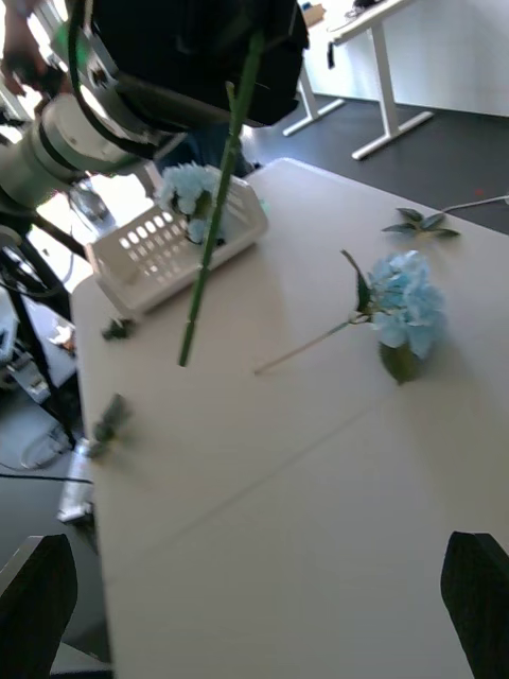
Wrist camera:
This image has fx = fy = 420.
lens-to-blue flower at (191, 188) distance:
88.5 centimeters
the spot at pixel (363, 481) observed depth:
45.6 centimeters
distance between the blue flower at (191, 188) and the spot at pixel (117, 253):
26.7 centimeters
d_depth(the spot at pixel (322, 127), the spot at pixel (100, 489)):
271.2 centimeters
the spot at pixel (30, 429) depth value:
207.2 centimeters
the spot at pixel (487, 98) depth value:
234.6 centimeters
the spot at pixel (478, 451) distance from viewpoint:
43.0 centimeters
